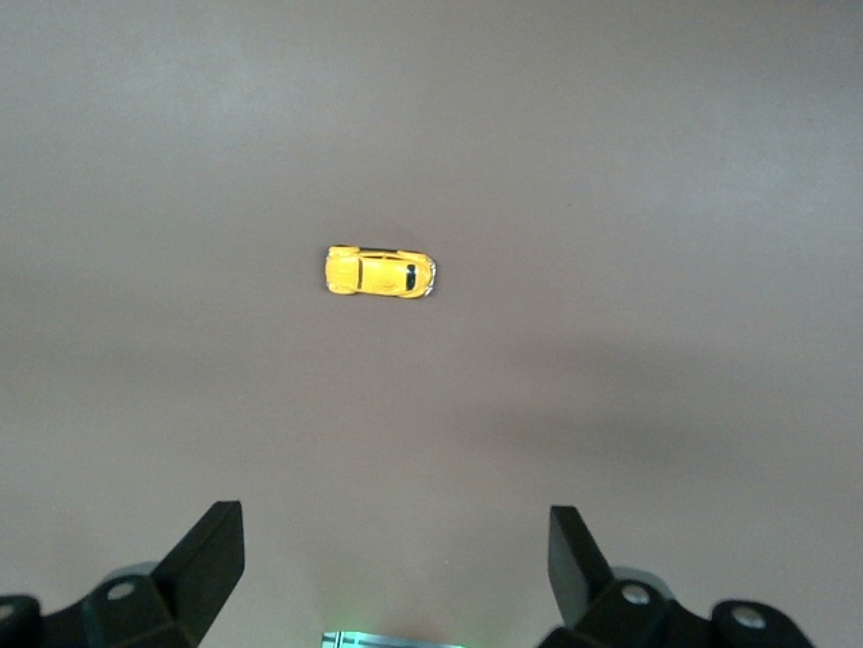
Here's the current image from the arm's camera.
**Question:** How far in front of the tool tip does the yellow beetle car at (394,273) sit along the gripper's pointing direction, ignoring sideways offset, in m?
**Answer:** about 0.350 m

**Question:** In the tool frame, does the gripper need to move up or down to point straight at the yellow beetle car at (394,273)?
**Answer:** up

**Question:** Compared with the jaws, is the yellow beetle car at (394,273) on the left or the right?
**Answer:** left

